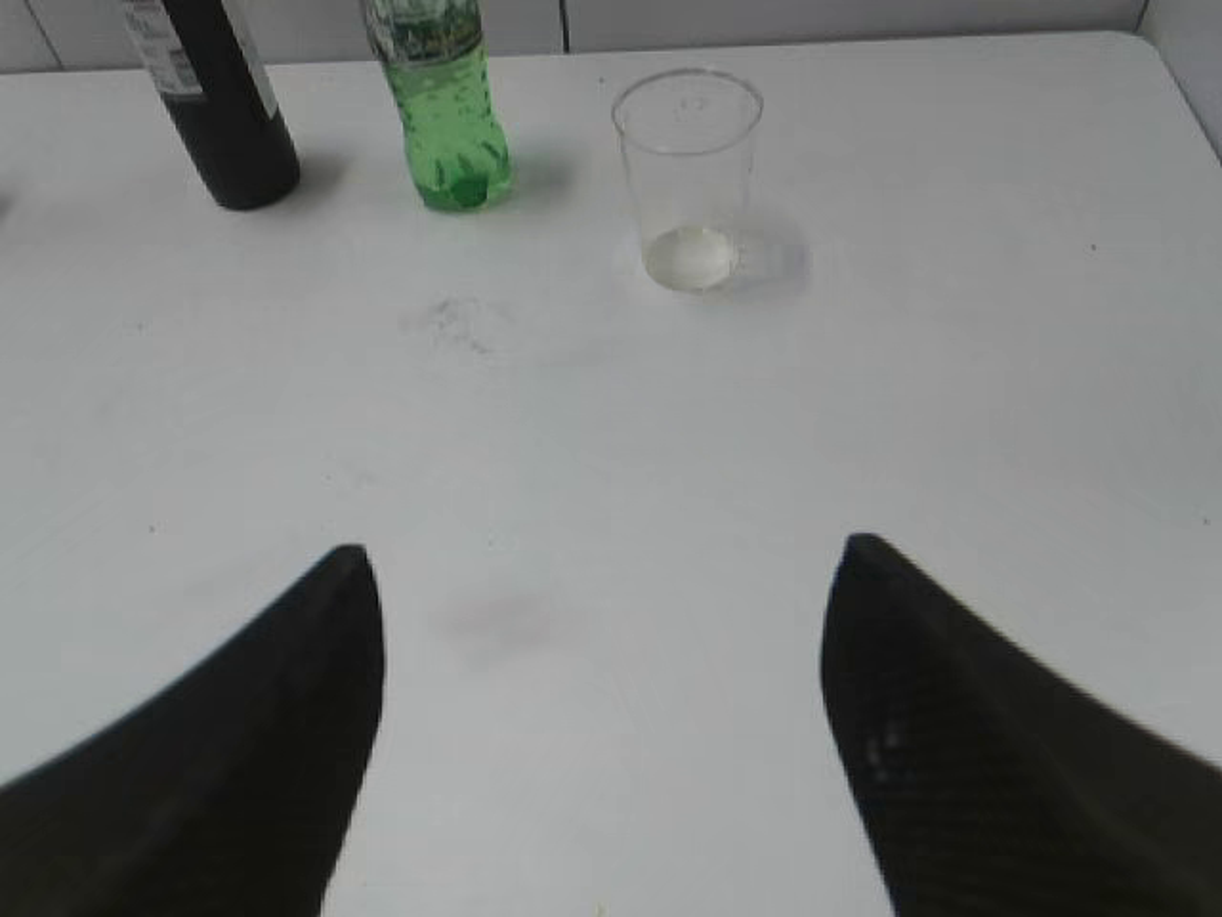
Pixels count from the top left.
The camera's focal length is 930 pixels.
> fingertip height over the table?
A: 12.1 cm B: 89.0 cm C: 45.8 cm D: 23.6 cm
D
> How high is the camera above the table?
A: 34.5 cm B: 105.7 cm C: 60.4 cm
A
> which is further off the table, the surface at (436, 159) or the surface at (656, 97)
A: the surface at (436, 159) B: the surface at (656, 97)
B
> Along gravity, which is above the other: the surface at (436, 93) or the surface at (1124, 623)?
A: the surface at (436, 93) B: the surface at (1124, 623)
A
